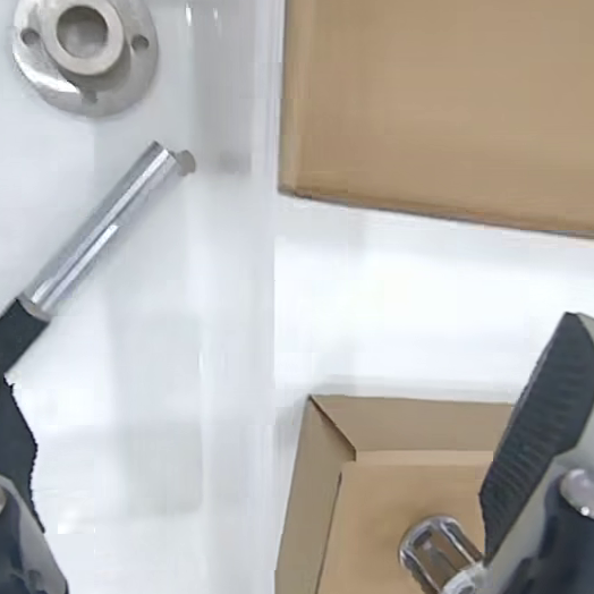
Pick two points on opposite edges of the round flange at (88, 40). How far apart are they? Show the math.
True size ≈ 5.9 cm
Endpoints: (11, 40), (157, 40)
Size in the image = 157 - 11 = 146 px
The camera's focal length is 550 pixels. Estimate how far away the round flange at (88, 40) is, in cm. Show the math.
Depth = focal length × true size / size in the image = 550 × 5.9 / 146 = 22.2 cm
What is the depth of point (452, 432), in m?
0.28
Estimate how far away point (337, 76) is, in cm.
25.7
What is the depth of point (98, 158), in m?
0.24
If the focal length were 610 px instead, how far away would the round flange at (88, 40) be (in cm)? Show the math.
Depth = focal length × true size / size in the image = 610 × 5.9 / 146 = 24.7 cm
